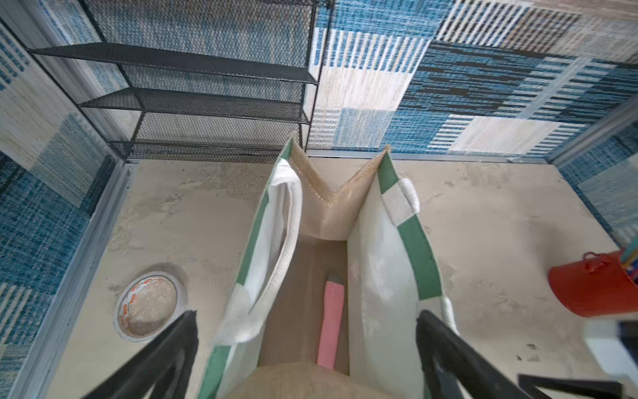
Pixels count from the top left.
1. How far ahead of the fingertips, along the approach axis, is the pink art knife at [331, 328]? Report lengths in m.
0.166
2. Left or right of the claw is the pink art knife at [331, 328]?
right
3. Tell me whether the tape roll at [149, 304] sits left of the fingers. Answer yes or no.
Yes.
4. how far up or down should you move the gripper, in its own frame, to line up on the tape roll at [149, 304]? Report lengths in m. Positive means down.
0.217
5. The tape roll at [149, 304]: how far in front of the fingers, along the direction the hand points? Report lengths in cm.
17.8
